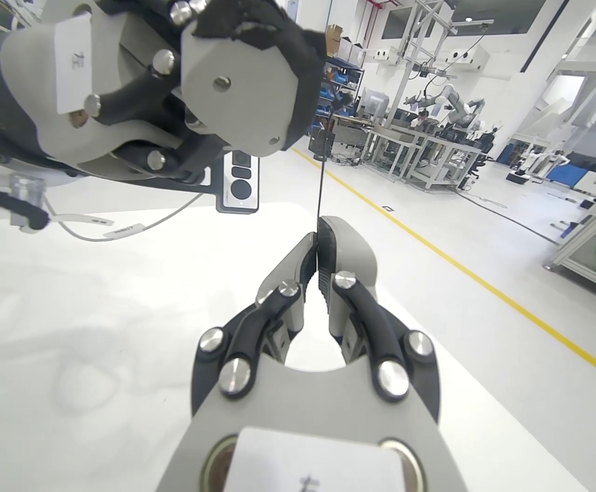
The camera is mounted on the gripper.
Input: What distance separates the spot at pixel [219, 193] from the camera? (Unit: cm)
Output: 17.7 cm
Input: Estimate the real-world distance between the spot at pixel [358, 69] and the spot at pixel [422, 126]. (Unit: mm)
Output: 2018 mm
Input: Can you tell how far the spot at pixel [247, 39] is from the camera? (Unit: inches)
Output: 2.4 in
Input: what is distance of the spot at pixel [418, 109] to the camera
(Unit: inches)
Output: 139.3 in
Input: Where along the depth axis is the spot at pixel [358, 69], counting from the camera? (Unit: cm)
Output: 431.6 cm
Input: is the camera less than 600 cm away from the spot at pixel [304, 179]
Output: yes
